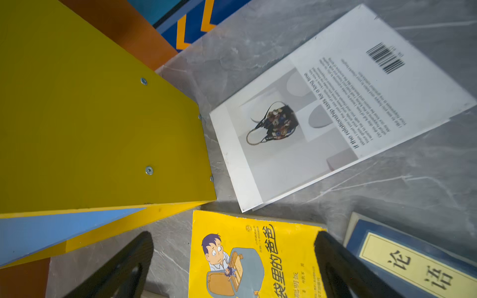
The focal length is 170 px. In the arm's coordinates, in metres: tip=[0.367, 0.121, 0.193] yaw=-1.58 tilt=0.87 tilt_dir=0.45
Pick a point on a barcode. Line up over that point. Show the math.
Barcode: at (390, 62)
Going straight down, the gripper lands at: (287, 213)
Error right in the image ≈ 0.139 m
Error up in the image ≈ 0.159 m
Image right, in the arm's axes = (cos(yaw), sin(yaw)) = (cos(-1.58), sin(-1.58)) = (-0.009, -1.000)
Image up, in the arm's axes = (-sin(yaw), cos(yaw)) = (1.000, -0.009)
Move = error right × image right + error up × image up = 0.139 × (-0.009, -1.000) + 0.159 × (1.000, -0.009) = (0.158, -0.140) m
New position = tip + move = (0.367, 0.121) + (0.158, -0.140) = (0.525, -0.019) m
Length of the move = √(0.158² + (-0.140)²) = 0.211 m
Lined up already (within 0.02 m)? 0.211 ≥ 0.02, so no
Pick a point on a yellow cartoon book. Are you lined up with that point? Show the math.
Yellow cartoon book: at (254, 259)
Going straight down, the gripper lands at: (287, 213)
Error right in the image ≈ -0.047 m
Error up in the image ≈ -0.057 m
Image right, in the arm's axes = (cos(yaw), sin(yaw)) = (cos(-1.58), sin(-1.58)) = (-0.009, -1.000)
Image up, in the arm's axes = (-sin(yaw), cos(yaw)) = (1.000, -0.009)
Move = error right × image right + error up × image up = -0.047 × (-0.009, -1.000) + (-0.057) × (1.000, -0.009) = (-0.057, 0.048) m
New position = tip + move = (0.367, 0.121) + (-0.057, 0.048) = (0.310, 0.169) m
Length of the move = √((-0.057)² + 0.048²) = 0.075 m
Lined up (within 0.02 m)? 0.075 ≥ 0.02, so no
